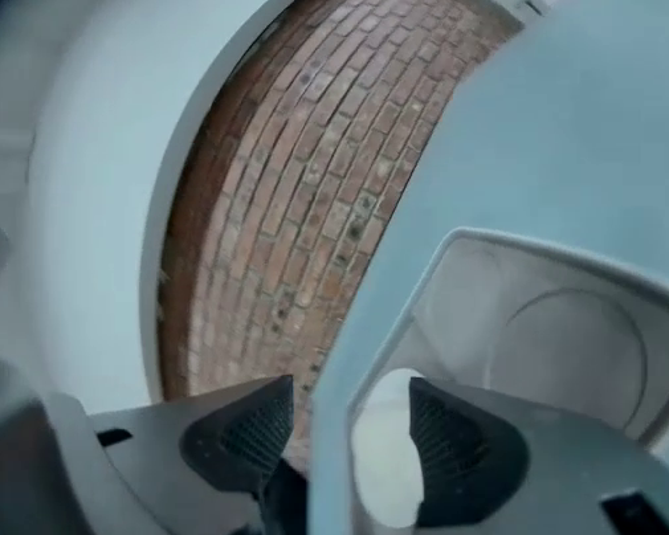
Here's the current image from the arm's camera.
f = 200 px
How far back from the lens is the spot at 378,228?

621 mm

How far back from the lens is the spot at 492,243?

145 mm

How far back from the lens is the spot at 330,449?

341 mm

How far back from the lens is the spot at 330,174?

593 mm

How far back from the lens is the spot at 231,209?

612 mm

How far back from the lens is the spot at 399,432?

161 mm

